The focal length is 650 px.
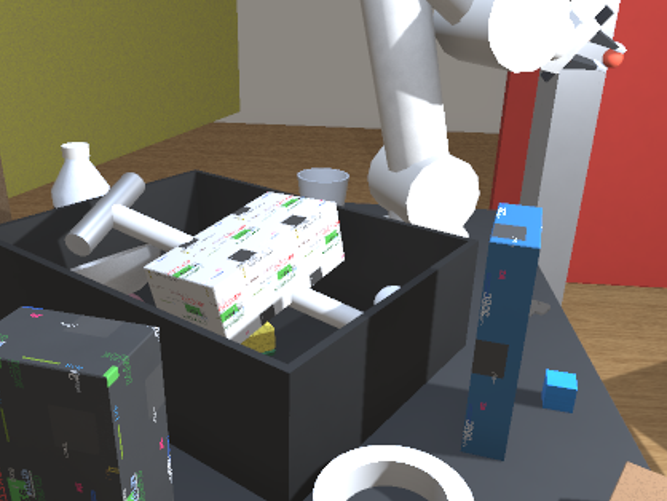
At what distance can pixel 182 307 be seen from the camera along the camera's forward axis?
1.960 feet

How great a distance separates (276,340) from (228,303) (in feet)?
0.407

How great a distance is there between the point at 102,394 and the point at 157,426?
0.070 m

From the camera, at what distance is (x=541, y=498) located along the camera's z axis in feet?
1.597

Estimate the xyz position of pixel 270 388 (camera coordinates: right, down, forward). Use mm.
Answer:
(-42, 93, 433)

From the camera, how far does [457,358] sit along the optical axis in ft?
2.188

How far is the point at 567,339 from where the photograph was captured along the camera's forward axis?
0.711 m

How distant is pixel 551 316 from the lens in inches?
29.84

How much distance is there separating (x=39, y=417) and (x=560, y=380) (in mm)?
437

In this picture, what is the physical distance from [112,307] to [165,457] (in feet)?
0.492

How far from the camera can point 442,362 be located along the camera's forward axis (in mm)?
648

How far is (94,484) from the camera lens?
36.9cm

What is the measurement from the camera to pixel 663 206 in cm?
236.1

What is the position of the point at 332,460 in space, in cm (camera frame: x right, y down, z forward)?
(-0.1, 15.7, 48.3)

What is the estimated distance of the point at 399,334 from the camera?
1.787 ft

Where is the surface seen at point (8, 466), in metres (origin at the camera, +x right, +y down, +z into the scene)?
(-0.194, 0.129, 0.381)
